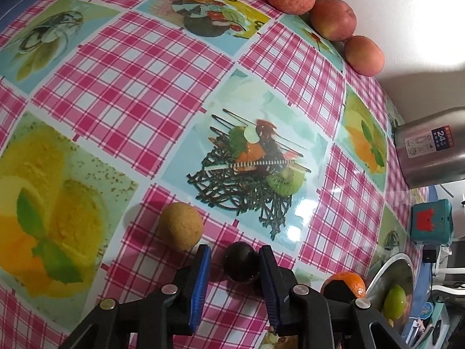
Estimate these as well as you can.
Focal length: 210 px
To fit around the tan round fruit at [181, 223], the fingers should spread 25 mm.
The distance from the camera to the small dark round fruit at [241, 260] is 119 mm.
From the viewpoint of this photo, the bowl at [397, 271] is 213 mm away.
